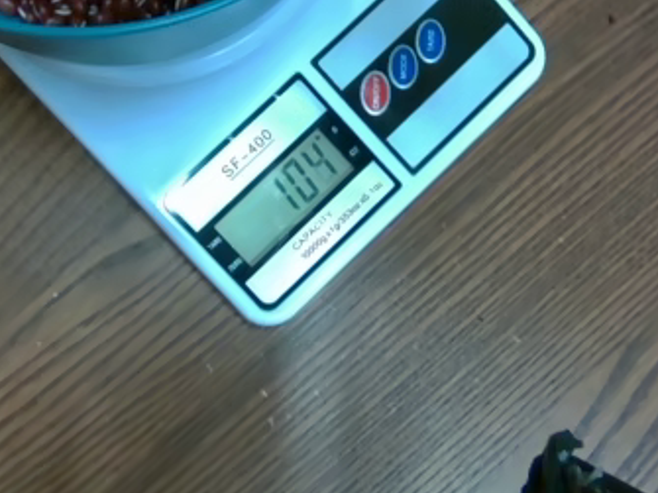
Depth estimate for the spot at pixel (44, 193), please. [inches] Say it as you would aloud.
Nine inches
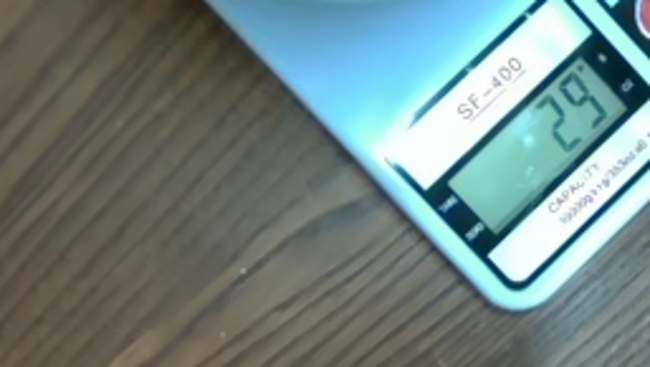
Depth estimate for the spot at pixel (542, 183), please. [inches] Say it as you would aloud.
Nine inches
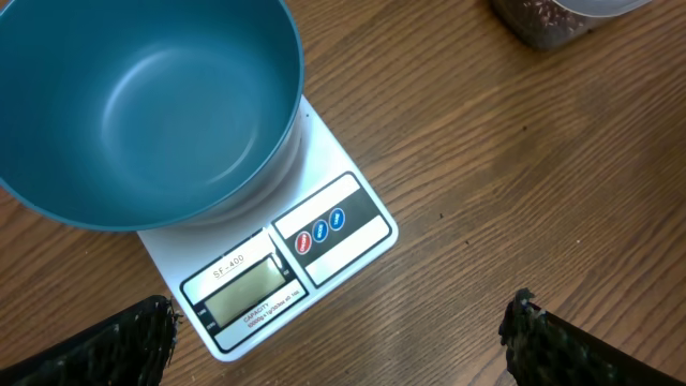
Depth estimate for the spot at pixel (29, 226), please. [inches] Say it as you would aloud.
Ten inches
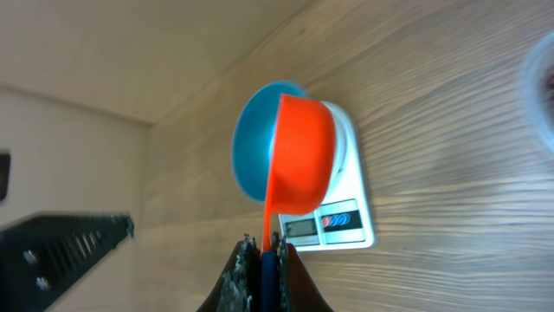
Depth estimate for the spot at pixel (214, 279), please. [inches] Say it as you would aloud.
Twenty-four inches
